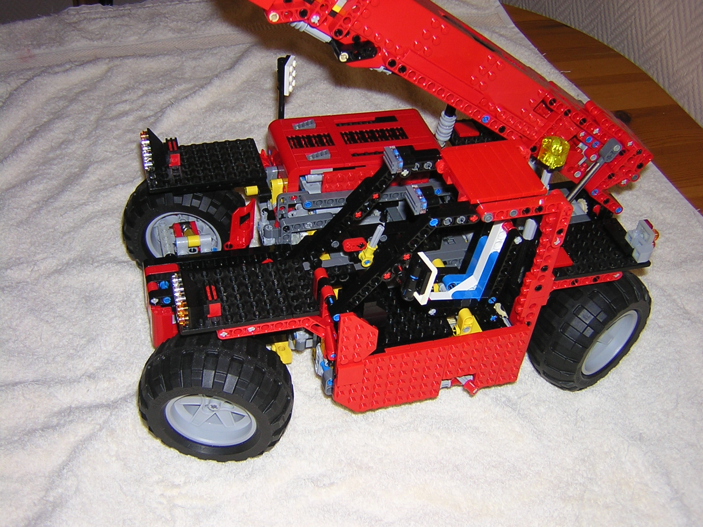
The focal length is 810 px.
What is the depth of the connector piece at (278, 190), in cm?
57.8
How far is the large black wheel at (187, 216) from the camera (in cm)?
61.4
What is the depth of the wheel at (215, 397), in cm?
51.0
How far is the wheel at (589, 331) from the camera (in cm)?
57.9
